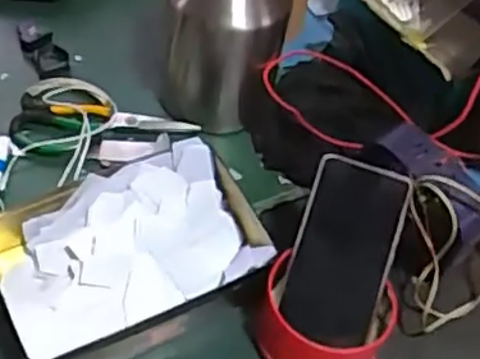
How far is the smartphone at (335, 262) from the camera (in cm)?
60.1
